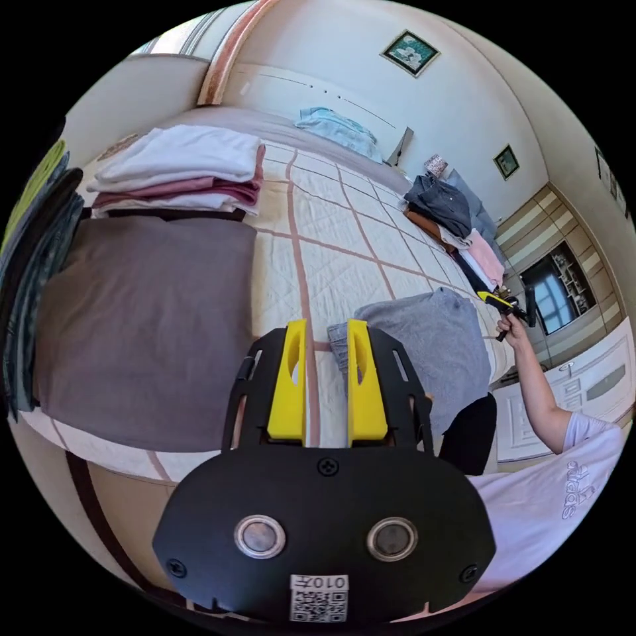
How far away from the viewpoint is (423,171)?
1.831 m

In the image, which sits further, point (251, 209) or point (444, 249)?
point (444, 249)

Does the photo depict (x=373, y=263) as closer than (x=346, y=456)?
No

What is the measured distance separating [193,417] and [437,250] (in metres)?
1.048

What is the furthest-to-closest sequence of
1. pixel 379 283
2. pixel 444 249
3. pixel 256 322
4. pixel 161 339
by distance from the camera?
pixel 444 249, pixel 379 283, pixel 256 322, pixel 161 339

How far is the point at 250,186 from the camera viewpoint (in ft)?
0.836

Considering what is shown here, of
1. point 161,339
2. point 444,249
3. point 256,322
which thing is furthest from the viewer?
point 444,249

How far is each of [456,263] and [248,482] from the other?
120.7 cm

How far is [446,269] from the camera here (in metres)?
0.702

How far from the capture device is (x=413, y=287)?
47.0 centimetres

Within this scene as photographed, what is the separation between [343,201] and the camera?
54.0 centimetres

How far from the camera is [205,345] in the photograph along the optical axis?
0.595 feet

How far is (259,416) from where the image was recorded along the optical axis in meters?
0.066

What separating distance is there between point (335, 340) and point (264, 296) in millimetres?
126

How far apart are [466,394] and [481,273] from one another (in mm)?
806

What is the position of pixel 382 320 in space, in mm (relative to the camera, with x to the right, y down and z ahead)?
(112, -9, 325)

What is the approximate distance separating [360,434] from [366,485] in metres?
0.022

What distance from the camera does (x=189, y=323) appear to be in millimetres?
180

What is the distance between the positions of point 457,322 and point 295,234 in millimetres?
502

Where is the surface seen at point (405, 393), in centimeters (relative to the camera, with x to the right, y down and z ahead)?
(3.8, 3.0, 7.4)

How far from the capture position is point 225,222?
0.247 meters

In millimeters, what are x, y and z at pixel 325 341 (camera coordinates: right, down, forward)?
(7, 25, 279)

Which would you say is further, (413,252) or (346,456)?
(413,252)
